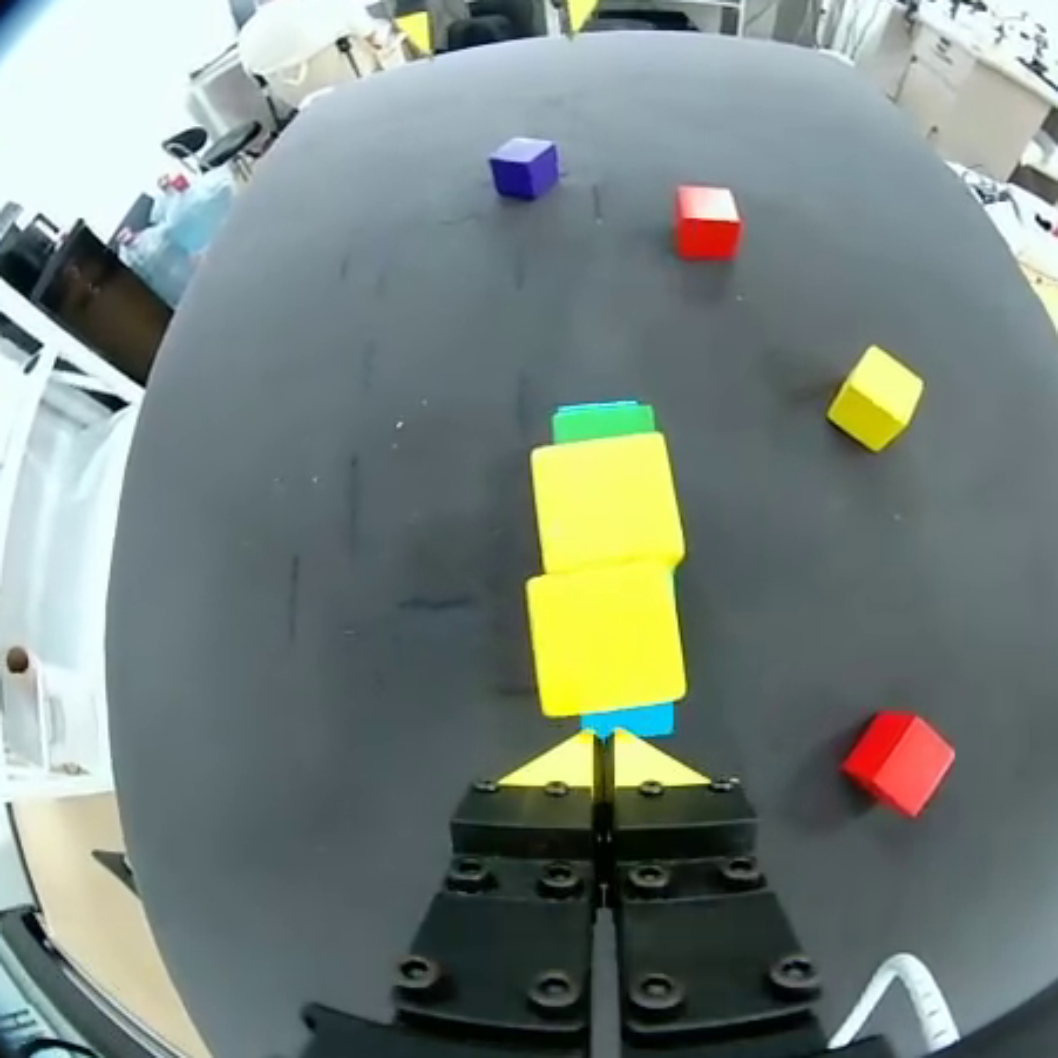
### To end up at the red cube at (899, 758), should the blue cube at (524, 167) be nudged left or right?
right

### Look at the red cube at (899, 758): is the bright yellow cube at (604, 491) to its left or its right in the photo?
left

### To be placed on the red cube at (899, 758), does the bright yellow cube at (604, 491) have to go down or up in the frame?
down

